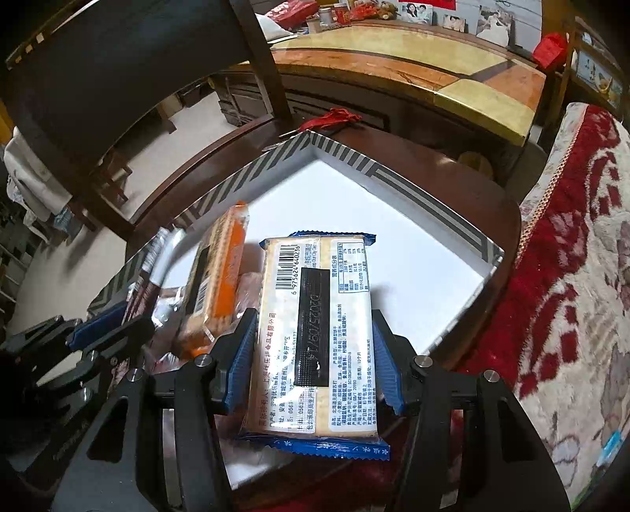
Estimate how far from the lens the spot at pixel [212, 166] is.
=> I'd say 31.3 cm.
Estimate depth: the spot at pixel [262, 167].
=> I'd estimate 23.4 cm.
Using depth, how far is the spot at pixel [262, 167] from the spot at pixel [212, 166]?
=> 12.8 cm or so.
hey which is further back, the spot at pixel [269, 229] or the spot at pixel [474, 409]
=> The spot at pixel [269, 229] is more distant.
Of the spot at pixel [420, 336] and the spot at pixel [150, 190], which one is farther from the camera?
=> I'd go with the spot at pixel [150, 190].
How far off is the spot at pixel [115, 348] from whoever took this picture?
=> About 9.4 cm from the camera.
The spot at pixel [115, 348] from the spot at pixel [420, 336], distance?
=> About 18.9 cm, straight-line.
